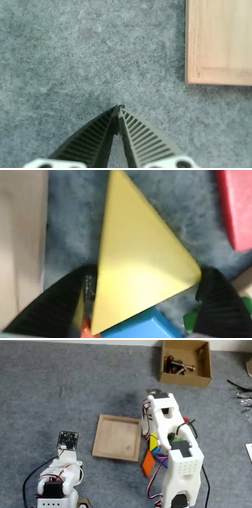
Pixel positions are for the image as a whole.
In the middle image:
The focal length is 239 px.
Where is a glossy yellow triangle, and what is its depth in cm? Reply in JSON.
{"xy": [131, 248], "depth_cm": 9.7}
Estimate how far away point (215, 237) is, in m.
0.10
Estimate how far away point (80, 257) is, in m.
0.11
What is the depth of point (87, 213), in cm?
9.7
